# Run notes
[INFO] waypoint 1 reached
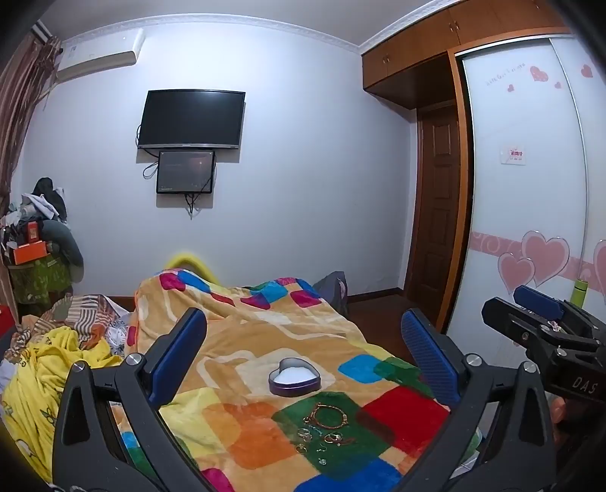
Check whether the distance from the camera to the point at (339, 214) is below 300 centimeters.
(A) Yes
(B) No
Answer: A
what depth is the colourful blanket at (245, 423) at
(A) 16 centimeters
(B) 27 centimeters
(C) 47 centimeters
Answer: B
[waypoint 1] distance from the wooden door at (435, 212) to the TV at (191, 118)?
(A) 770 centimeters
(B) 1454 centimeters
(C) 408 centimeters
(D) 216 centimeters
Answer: D
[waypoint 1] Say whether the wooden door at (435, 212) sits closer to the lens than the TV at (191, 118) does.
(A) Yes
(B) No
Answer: B
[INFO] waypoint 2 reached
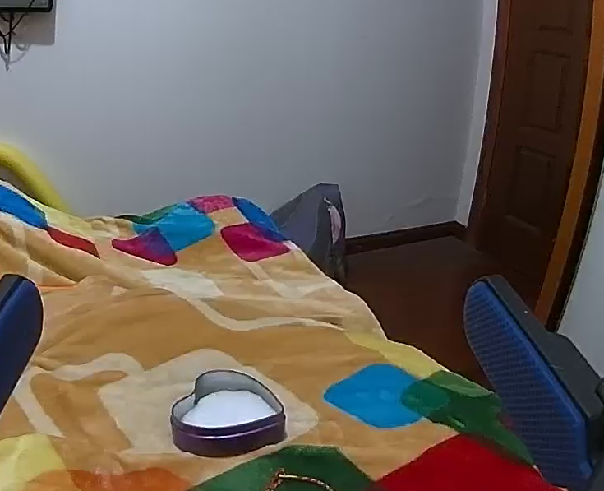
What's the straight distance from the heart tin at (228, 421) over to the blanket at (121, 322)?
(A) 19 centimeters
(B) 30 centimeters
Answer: A
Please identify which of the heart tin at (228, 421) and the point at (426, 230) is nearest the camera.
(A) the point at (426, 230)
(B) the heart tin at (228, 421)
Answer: B
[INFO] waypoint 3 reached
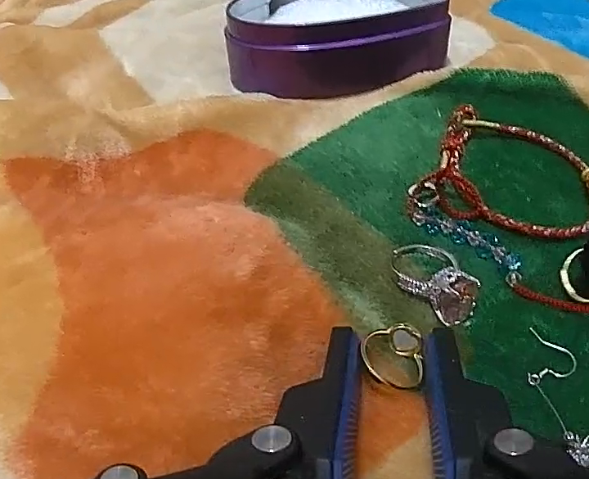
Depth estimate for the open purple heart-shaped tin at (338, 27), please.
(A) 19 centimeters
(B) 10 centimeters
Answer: A
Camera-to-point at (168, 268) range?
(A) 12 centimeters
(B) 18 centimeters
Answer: A
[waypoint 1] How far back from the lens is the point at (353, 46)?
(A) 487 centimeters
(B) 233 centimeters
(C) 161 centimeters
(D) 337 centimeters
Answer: C
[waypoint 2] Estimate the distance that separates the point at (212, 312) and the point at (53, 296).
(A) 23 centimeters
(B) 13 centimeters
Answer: A
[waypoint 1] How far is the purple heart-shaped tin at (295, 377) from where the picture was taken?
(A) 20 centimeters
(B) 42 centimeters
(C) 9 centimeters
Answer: B
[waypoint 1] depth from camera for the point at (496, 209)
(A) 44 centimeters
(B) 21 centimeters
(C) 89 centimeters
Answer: C
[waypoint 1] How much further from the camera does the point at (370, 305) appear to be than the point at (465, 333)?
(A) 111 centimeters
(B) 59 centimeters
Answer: A
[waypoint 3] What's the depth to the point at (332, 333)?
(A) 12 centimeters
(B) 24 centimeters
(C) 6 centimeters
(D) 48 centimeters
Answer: A
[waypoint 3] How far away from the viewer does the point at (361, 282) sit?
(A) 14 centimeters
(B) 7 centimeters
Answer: A
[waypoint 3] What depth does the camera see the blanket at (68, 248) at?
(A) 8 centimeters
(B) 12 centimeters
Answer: B
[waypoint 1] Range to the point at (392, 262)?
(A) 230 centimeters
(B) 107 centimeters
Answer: A
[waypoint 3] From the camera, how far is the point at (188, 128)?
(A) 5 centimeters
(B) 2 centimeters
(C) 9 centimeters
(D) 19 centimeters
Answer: D
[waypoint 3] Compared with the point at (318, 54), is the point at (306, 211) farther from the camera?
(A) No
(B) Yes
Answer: A
